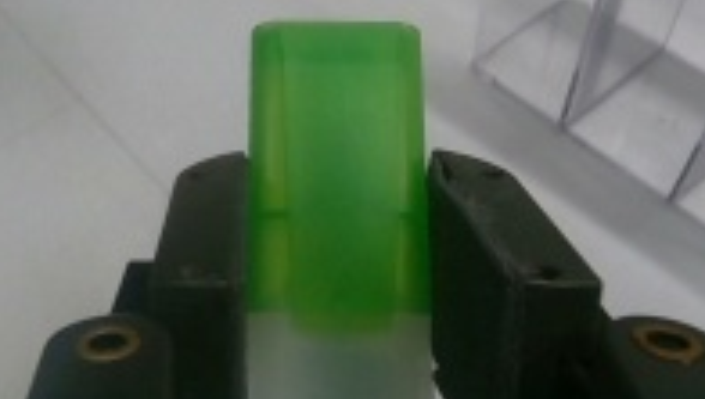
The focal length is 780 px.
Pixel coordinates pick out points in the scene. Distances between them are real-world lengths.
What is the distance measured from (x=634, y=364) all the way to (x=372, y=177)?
0.037m

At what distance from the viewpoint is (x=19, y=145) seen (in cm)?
27.5

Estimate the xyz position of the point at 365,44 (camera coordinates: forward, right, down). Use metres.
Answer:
(0.096, 0.001, -0.019)

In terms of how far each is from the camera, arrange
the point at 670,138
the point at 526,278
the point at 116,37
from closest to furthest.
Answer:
the point at 526,278 < the point at 670,138 < the point at 116,37

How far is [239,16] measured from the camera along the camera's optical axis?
1.038 ft

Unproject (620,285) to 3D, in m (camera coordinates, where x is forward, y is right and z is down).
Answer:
(0.242, 0.078, 0.025)

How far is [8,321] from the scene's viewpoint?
23.4cm

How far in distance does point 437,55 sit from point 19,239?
16.5 centimetres

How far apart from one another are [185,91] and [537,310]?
0.239 meters

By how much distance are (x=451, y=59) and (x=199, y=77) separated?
0.096m

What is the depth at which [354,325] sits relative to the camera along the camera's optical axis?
3.51 inches

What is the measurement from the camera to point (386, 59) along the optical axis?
0.096 meters

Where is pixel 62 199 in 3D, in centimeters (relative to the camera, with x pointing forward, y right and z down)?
(26.2, -10.1, 0.0)

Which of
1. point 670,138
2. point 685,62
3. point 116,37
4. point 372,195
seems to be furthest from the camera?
point 116,37

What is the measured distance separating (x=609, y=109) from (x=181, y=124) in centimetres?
14.5

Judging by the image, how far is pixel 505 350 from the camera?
7.5cm

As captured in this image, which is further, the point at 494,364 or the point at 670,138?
the point at 670,138

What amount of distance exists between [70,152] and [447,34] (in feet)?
0.493

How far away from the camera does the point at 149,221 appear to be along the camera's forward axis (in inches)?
10.14

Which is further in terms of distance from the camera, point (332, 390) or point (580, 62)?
point (580, 62)

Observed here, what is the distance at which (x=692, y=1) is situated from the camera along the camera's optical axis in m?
0.206

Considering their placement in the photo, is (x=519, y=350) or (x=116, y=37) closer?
(x=519, y=350)

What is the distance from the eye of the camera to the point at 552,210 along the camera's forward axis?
0.846ft
